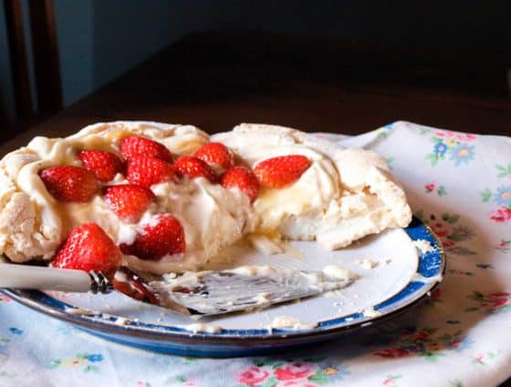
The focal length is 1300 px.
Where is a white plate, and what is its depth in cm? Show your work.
Location: (252, 329)
Endpoints: (11, 296), (442, 274)
Span in the image = √((442 − 11)² + (296 − 274)²) = 432 px
True span ≈ 24.9 cm
Depth = focal length × true span / span in the image = 1300 × 24.9 / 432 = 74.9 cm
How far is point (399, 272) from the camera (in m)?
0.82
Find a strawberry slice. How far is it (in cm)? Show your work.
Location: (88, 250)
Endpoints: (57, 250), (119, 252)
Span in the image = √((119 − 57)² + (252 − 250)²) = 62 px
True span ≈ 3.7 cm
Depth = focal length × true span / span in the image = 1300 × 3.7 / 62 = 77.6 cm
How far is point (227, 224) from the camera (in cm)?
85.8
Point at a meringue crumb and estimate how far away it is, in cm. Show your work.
Location: (287, 323)
Endpoints: (267, 325), (315, 325)
Span in the image = 315 − 267 = 48 px
True span ≈ 2.7 cm
Depth = focal length × true span / span in the image = 1300 × 2.7 / 48 = 73.1 cm
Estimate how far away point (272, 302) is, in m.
0.76
